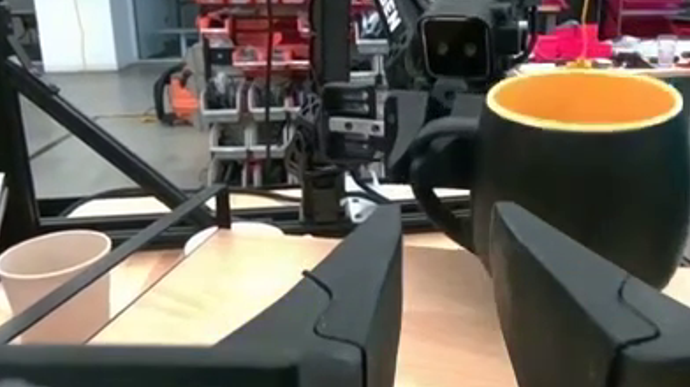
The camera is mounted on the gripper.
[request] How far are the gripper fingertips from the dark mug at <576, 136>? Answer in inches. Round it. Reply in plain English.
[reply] Looks like 5 in.
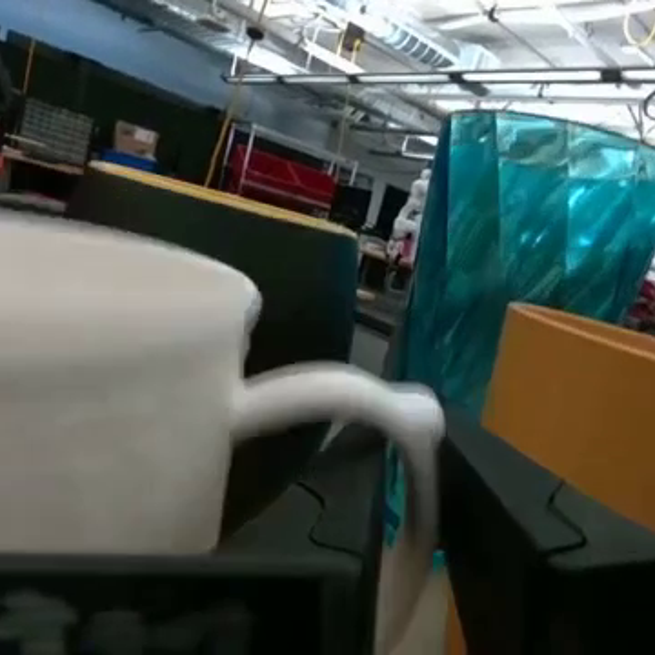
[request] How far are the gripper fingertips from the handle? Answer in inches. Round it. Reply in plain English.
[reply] Looks like 1 in.
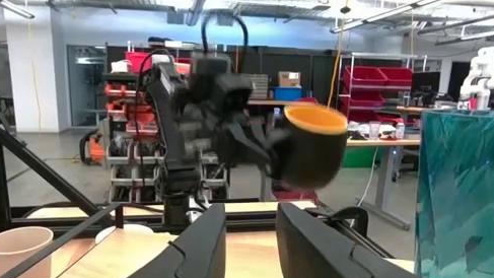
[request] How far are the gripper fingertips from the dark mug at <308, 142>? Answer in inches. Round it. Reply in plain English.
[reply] Looks like 12 in.
